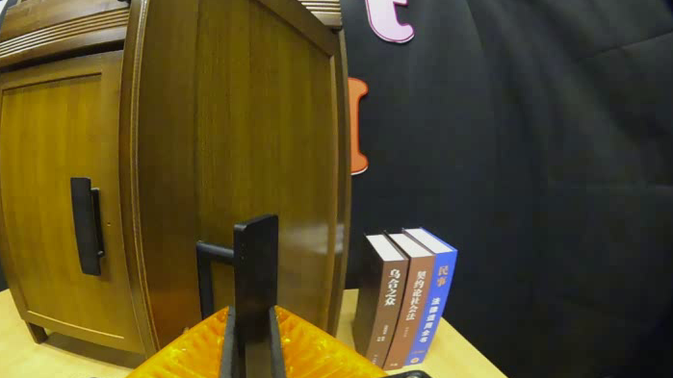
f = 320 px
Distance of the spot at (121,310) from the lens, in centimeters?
Roughly 34.5 cm from the viewpoint.
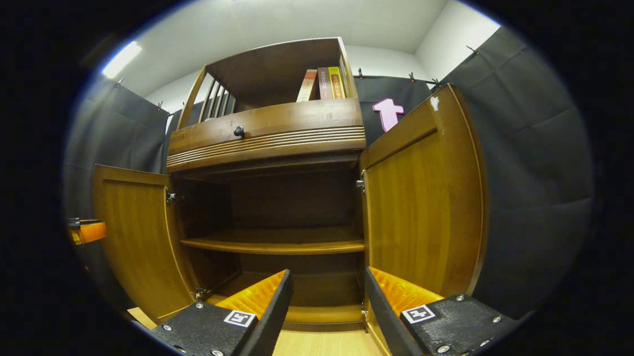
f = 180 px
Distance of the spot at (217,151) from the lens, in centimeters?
Roughly 39.2 cm from the viewpoint.
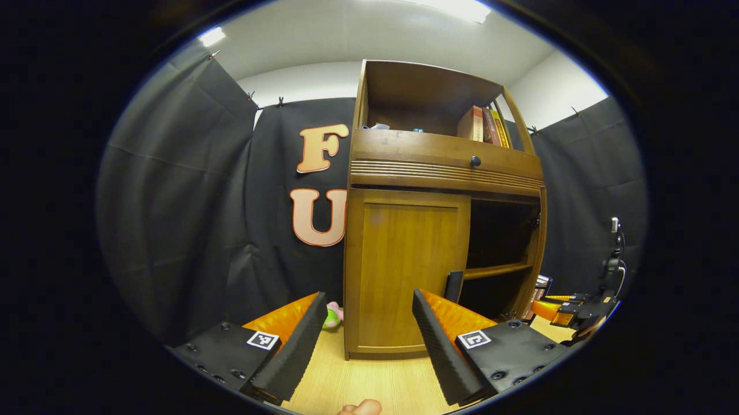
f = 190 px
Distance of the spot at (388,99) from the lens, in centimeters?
Roughly 76.1 cm from the viewpoint.
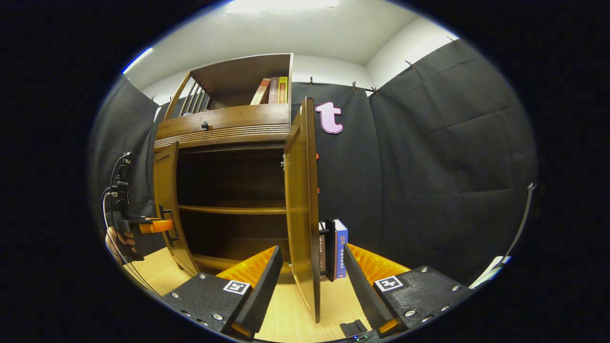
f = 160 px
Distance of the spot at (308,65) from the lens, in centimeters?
Roughly 150.5 cm from the viewpoint.
